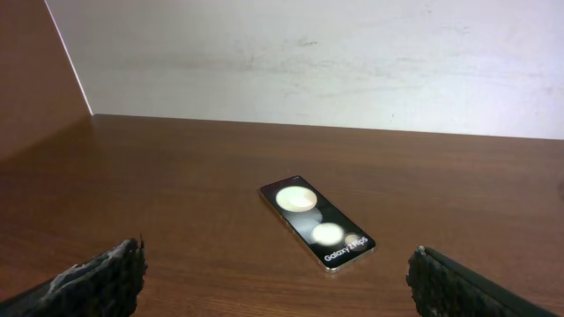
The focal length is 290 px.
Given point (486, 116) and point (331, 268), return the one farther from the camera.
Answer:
point (486, 116)
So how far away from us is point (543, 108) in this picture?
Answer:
about 0.543 meters
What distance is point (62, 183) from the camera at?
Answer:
about 0.437 meters
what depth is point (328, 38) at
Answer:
about 0.536 meters
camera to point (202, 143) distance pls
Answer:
about 0.557 meters
